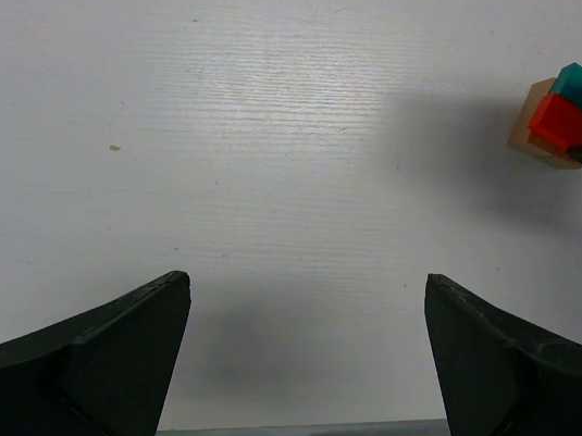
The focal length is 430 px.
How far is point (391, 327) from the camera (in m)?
0.331
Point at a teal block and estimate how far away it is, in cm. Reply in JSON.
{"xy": [579, 86], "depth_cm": 28.9}
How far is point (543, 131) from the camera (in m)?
0.292
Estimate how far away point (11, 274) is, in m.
0.290
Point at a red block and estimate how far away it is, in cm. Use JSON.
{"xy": [559, 122], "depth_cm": 29.1}
